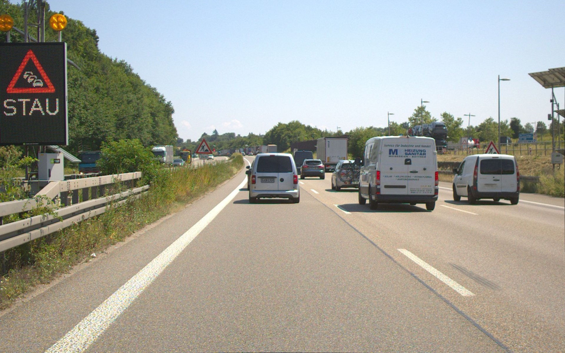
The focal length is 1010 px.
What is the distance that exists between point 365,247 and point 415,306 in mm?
7381

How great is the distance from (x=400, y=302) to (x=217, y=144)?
182 ft

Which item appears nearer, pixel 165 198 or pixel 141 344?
pixel 141 344

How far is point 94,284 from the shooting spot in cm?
1262

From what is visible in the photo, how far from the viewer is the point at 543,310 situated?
1072 cm

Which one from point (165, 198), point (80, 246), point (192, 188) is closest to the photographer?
point (80, 246)

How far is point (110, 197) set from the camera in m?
23.5

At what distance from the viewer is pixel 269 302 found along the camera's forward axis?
11.1 meters

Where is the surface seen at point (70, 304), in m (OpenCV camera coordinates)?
(-2.29, 1.42, 10.97)

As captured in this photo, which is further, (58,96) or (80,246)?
(58,96)

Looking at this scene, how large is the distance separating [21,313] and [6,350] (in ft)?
6.95

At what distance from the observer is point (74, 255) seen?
14491 mm

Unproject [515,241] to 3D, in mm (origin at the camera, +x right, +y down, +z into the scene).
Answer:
(4625, 1344, 19852)

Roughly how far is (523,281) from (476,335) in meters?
4.46

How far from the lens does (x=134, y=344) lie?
28.1ft

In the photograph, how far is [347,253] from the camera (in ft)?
55.8

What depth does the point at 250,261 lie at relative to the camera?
613 inches

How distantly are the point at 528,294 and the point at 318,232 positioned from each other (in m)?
10.2

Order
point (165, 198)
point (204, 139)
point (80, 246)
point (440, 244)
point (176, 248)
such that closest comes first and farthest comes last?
1. point (80, 246)
2. point (176, 248)
3. point (440, 244)
4. point (165, 198)
5. point (204, 139)

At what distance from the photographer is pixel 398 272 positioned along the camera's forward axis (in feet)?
46.9

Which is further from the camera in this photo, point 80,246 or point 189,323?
point 80,246

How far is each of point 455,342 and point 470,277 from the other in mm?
5116

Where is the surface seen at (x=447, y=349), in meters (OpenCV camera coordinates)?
(1.38, 1.45, 8.34)
